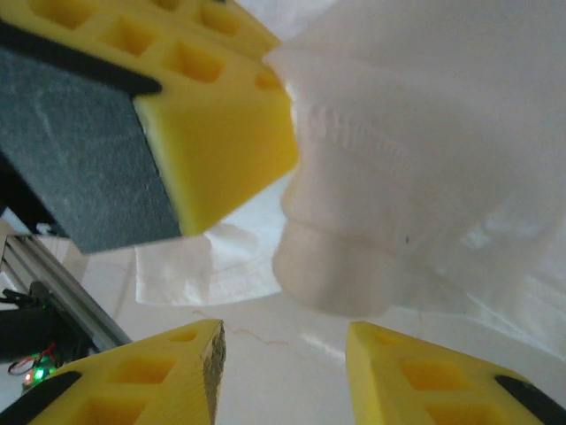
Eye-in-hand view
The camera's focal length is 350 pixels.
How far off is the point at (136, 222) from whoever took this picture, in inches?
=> 2.9 inches
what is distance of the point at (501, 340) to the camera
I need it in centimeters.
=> 14.2 centimeters
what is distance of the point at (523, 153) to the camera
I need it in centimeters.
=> 14.4 centimeters
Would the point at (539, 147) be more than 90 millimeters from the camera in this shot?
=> Yes
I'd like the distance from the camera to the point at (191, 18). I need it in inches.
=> 2.9 inches
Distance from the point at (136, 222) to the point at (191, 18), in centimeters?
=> 4.5 centimeters
